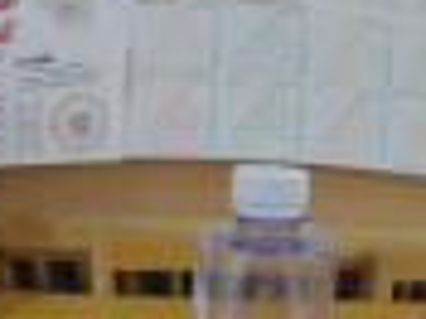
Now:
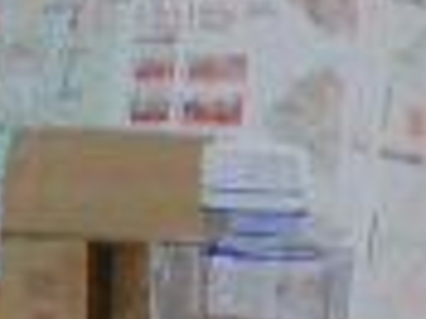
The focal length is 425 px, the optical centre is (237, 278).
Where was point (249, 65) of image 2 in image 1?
out of view
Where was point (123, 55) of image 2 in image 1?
out of view
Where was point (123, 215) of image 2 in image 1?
out of view
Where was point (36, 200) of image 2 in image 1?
out of view
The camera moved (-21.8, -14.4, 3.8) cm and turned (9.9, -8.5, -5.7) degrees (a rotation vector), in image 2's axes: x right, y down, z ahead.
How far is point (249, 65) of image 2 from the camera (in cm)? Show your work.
In image 1: out of view, so can't triangulate
Estimated depth ≈ 51.7 cm
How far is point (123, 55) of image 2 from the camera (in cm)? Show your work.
In image 1: out of view, so can't triangulate
Estimated depth ≈ 53.6 cm
